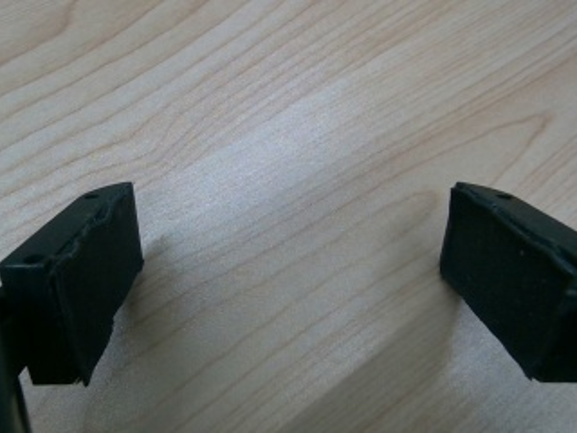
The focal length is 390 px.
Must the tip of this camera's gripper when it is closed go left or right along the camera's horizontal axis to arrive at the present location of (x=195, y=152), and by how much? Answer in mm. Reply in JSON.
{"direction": "left", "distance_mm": 25}

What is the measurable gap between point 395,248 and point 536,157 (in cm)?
5.4

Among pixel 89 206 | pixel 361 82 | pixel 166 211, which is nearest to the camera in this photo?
pixel 89 206

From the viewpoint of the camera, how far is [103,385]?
0.286ft

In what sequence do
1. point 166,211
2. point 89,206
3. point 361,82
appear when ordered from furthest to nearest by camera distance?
point 361,82
point 166,211
point 89,206

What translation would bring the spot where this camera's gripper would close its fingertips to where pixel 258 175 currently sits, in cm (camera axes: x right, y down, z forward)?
(-0.7, -0.7, 0.4)

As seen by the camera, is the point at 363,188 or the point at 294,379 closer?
the point at 294,379

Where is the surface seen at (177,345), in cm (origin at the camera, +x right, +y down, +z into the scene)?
(-2.7, 3.1, 9.2)

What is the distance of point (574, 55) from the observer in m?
0.138

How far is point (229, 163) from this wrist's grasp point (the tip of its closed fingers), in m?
0.019

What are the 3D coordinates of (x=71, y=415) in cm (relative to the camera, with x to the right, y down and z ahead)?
(-4.9, 4.5, 8.4)

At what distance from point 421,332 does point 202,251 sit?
5.8 centimetres

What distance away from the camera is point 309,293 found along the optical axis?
0.099 meters

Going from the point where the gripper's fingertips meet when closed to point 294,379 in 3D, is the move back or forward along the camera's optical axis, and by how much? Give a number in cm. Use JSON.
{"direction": "back", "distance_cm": 1.7}

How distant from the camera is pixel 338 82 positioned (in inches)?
5.02

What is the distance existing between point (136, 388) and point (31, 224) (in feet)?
0.173

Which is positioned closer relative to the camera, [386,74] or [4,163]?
[4,163]

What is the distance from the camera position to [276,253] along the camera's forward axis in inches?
4.04

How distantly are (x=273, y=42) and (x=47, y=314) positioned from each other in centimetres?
11.0

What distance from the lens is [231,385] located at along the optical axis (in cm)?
8.9

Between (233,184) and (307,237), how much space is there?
0.026 meters

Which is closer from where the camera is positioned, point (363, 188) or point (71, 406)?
point (71, 406)

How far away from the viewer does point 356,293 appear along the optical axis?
0.327 ft

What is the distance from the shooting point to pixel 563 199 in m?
0.114

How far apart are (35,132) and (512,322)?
131 millimetres

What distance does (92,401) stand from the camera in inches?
3.37

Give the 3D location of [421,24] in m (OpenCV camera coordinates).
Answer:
(0.047, -0.068, 0.141)
